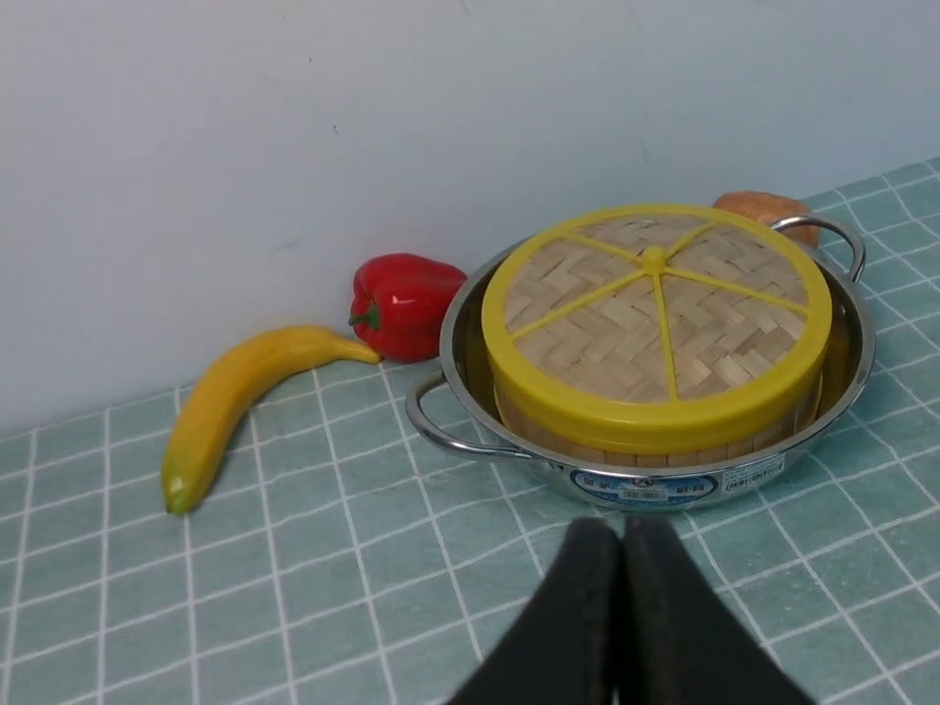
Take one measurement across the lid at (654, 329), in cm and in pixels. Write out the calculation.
Actual size ~ 20.8 cm
Edge pixels: (484, 329), (828, 329)
Size in pixels = 828 - 484 = 344 px
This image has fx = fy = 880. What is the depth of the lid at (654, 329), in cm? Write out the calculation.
Distance = focal length * actual size / size in pixels = 880 * 20.8 / 344 = 53.2 cm
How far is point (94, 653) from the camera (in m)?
0.482
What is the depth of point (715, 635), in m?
0.085
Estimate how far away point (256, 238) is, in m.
0.605
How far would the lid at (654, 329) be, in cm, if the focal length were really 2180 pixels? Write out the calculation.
Distance = focal length * actual size / size in pixels = 2180 * 20.8 / 344 = 131.8 cm
